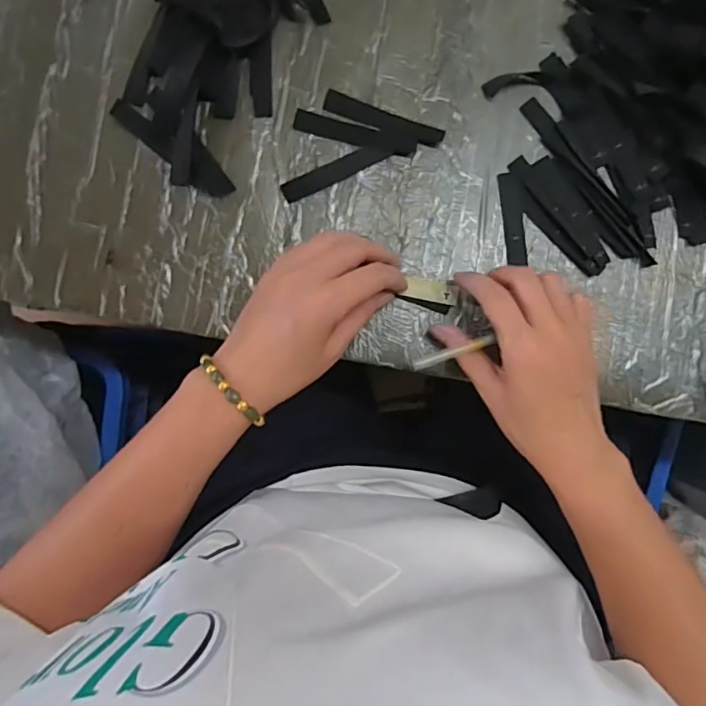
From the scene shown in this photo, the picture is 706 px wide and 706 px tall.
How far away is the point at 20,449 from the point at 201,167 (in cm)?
25.8

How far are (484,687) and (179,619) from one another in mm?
114

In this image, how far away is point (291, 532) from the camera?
0.283 metres

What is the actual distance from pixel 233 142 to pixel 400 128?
0.123 meters

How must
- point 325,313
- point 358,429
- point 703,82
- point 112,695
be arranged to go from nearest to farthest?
1. point 112,695
2. point 325,313
3. point 703,82
4. point 358,429

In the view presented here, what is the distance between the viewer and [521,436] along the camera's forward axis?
13.22 inches

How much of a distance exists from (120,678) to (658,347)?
373 mm

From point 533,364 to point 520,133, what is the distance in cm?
18.5

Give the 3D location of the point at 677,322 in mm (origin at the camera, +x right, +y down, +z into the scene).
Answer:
(242, -24, 382)

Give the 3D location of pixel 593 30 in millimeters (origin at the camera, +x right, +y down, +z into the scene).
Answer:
(182, -244, 370)

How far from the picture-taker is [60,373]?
1.785 ft

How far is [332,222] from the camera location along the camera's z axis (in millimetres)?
385

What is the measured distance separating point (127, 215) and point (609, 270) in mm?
354

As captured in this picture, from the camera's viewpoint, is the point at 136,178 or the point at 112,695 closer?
the point at 112,695

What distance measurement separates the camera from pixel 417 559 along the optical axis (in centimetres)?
28.6

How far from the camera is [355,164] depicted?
38.6 centimetres

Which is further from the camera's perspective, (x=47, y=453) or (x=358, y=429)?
(x=358, y=429)

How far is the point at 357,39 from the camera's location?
381mm

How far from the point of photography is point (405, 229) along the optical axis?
38.5 centimetres

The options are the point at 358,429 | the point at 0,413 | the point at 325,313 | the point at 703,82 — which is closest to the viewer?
the point at 325,313

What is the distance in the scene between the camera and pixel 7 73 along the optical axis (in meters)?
0.382

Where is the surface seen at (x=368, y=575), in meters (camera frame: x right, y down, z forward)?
(0.008, 0.101, 0.259)

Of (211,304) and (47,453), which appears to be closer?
(211,304)
